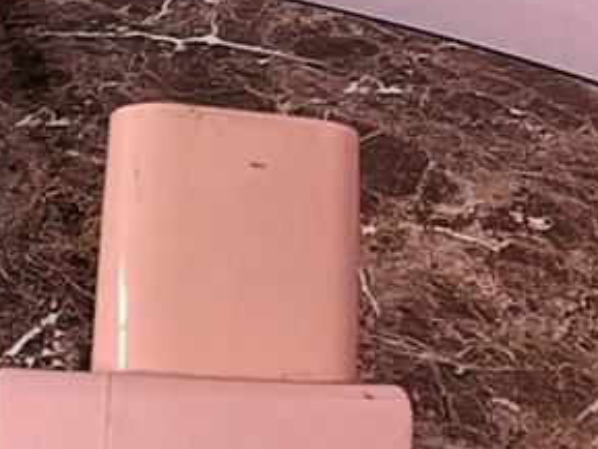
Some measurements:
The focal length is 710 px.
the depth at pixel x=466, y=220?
434 millimetres
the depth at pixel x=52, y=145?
489 millimetres
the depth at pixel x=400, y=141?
485 millimetres
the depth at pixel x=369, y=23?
589 millimetres
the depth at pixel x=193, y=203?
106 millimetres
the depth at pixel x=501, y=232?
428 millimetres
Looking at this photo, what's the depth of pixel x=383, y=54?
556 millimetres
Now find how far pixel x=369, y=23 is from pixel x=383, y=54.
49 millimetres
